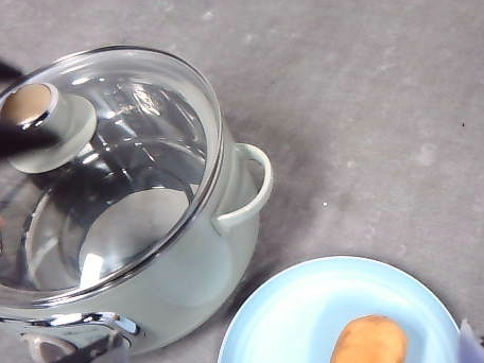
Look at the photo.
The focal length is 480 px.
> how far ahead along the gripper direction is the steamer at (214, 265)
Report lengths in inches. Digits only.
9.2
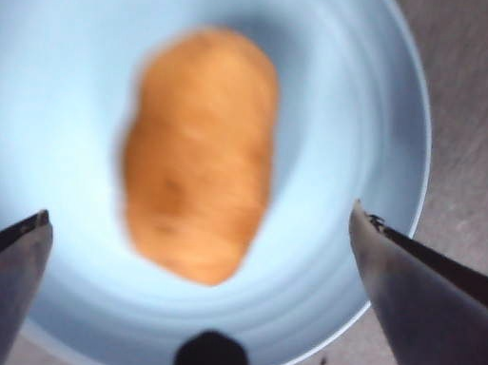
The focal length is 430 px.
> how far ahead along the gripper direction is the potato
Report lengths in inches. Digits only.
0.7
